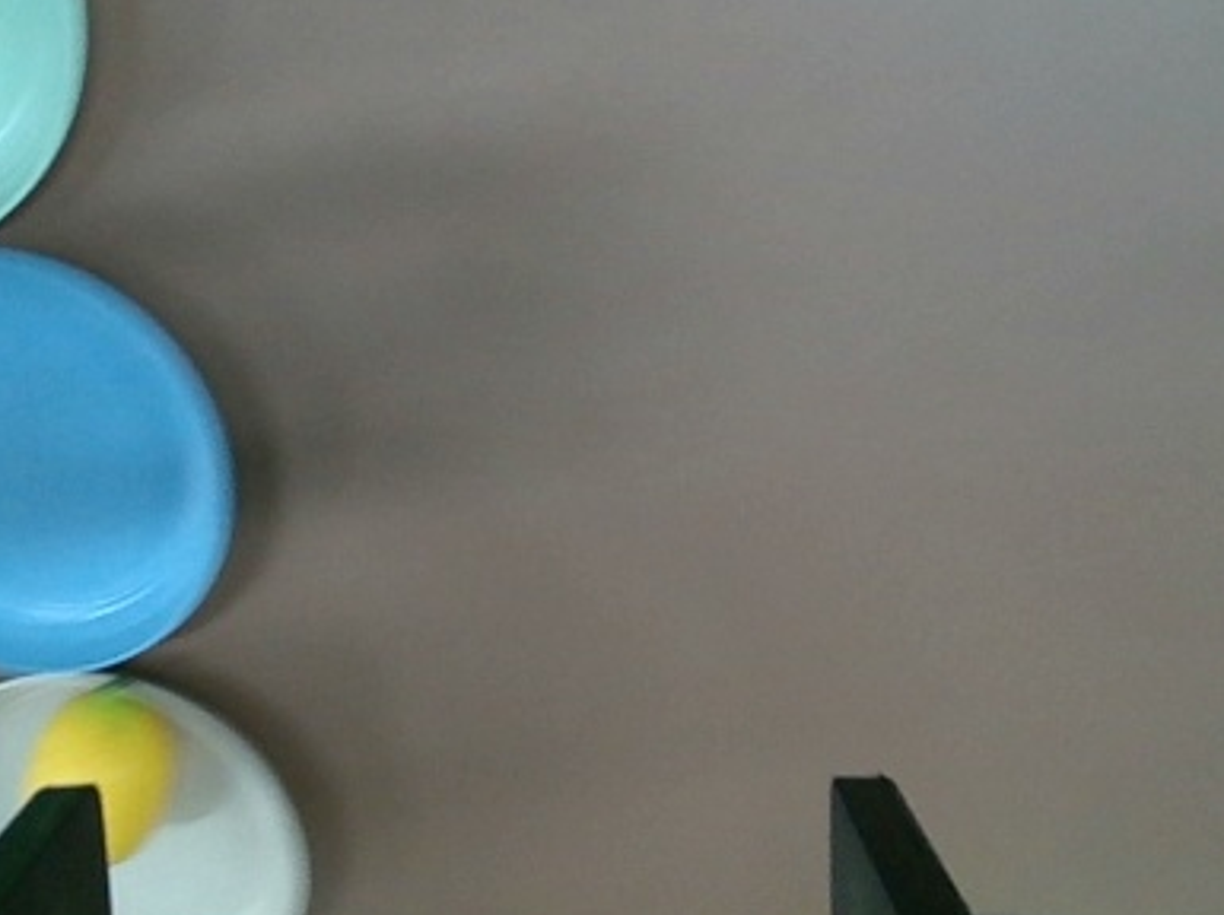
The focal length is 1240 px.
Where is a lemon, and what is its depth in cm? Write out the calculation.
Location: (106, 741)
Opposite edges: (50, 719), (167, 812)
Size in pixels = √((167 − 50)² + (812 − 719)²) = 149 px
Physical size ≈ 6.6 cm
Depth = focal length × physical size / size in pixels = 1240 × 6.6 / 149 = 54.9 cm
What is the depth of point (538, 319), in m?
0.51
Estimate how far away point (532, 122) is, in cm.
48.5
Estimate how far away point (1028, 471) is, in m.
0.50
